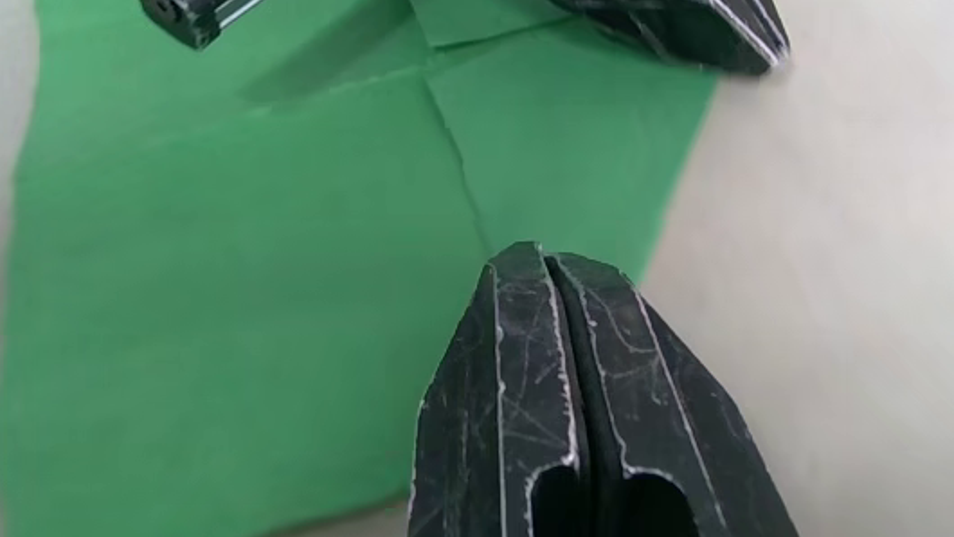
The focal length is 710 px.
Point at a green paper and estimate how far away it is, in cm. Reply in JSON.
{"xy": [569, 127], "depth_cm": 12.5}
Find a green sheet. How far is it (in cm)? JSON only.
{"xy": [261, 218], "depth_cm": 11.9}
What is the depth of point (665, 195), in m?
0.116
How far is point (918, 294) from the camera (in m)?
0.103
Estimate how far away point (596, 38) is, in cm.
13.5
